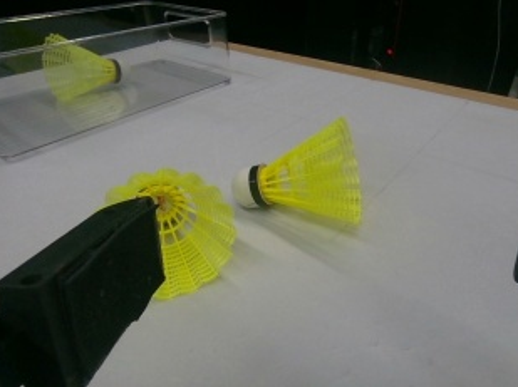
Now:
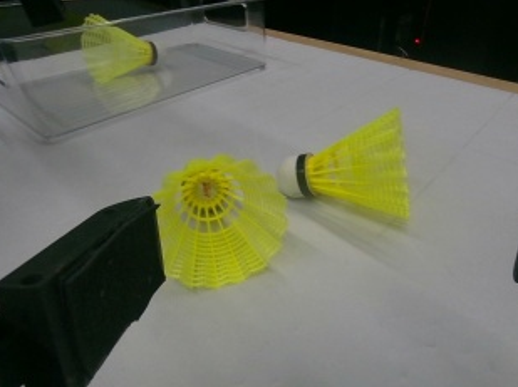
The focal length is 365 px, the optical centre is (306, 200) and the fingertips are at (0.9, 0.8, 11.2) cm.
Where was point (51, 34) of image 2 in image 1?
[7, 54]
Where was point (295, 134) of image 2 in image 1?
[256, 147]
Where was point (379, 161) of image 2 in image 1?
[330, 169]
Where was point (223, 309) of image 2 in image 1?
[174, 319]
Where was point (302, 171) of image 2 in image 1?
[254, 182]
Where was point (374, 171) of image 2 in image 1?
[325, 179]
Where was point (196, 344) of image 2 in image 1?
[146, 354]
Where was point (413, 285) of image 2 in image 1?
[362, 288]
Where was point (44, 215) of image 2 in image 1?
out of view
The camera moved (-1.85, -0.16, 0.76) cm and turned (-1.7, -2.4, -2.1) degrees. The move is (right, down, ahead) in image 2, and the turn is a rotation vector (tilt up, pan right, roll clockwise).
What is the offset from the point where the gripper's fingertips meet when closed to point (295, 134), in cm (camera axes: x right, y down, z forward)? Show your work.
Same point in image 1: (256, 147)
Lens distortion: small
With the camera's turn undone = (256, 147) rotated by (1.7, 2.4, 2.1) degrees = (273, 135)
Disparity in x = 273 - 295 = -22 px
Pixels from centre = 273 - 306 = -33 px
Depth = (focal length · move right - pixels from centre · move ahead) / disparity = (365 · (-1.85) - (-33) · 0.76) / (-22) = (-675.25 - (-25.08)) / (-22) = -650.17 / (-22) = 29.6 cm
Right of the camera = (x - centre x) · depth / focal length = (295 - 306) · 29.6 / 365 = -0.9 cm
Down from the camera = (y - centre y) · depth / focal length = (134 - 200) · 29.6 / 365 = -5.4 cm
Offset = (right, down, depth) - fingertips = (-0.9, -5.4, 29.6) - (0.9, 0.8, 11.2) = (-1.8, -6.2, 18.4) cm
Would closing now pinch that exact spot? no
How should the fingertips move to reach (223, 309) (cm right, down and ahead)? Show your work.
Same point in image 1: (174, 319)
Lens distortion: small
With the camera's turn undone = (174, 319) rotated by (1.7, 2.4, 2.1) degrees = (188, 301)
Disparity in x = 188 - 223 = -35 px
Pixels from centre = 188 - 306 = -118 px
Depth = (focal length · move right - pixels from centre · move ahead) / disparity = (365 · (-1.85) - (-118) · 0.76) / (-35) = (-675.25 - (-89.68)) / (-35) = -585.57 / (-35) = 16.7 cm
Right of the camera = (x - centre x) · depth / focal length = (223 - 306) · 16.7 / 365 = -3.8 cm
Down from the camera = (y - centre y) · depth / focal length = (309 - 200) · 16.7 / 365 = 5.0 cm
Offset = (right, down, depth) - fingertips = (-3.8, 5.0, 16.7) - (0.9, 0.8, 11.2) = (-4.7, 4.2, 5.5) cm
Would closing now pinch that exact spot? no
